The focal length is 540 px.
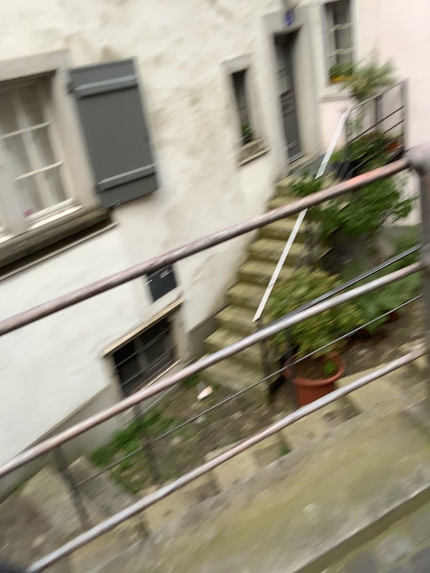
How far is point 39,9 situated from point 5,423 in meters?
3.29

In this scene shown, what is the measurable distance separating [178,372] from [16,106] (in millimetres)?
3734

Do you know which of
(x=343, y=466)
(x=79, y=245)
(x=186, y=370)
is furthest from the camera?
(x=79, y=245)

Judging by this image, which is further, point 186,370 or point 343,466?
point 343,466

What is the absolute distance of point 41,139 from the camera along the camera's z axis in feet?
15.2

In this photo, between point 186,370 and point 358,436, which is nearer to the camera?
point 186,370

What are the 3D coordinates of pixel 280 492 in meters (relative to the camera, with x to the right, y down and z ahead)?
(0.21, 0.67, 1.77)

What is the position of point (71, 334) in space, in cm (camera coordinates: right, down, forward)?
(-128, 43, 486)

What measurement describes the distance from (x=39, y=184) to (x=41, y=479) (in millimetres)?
2506

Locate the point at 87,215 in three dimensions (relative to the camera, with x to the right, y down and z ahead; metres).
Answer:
(-1.12, -0.62, 4.71)

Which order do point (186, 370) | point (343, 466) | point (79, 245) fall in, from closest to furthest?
point (186, 370) → point (343, 466) → point (79, 245)

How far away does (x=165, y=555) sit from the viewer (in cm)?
165

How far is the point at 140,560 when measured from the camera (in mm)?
1652

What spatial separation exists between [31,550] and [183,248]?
11.4 ft

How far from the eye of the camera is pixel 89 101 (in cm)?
455

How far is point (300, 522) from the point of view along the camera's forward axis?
5.43 feet

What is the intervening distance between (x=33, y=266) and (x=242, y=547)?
3.41 metres

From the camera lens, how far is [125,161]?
195 inches

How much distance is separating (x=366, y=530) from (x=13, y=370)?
347 centimetres

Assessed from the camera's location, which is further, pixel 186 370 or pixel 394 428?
pixel 394 428

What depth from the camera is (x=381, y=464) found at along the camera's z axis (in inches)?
69.7

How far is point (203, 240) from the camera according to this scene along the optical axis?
4.73ft

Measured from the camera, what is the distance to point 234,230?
139 centimetres
